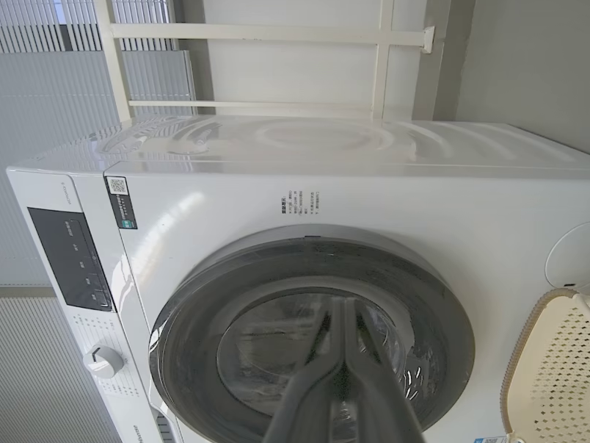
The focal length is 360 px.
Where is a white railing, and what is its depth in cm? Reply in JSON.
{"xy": [380, 36], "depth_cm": 96.2}
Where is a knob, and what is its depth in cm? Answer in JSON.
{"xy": [103, 361], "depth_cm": 52.4}
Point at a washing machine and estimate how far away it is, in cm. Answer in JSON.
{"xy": [213, 220], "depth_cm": 43.0}
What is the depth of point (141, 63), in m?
1.076
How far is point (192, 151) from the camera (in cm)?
47.9
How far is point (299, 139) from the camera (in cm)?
55.2
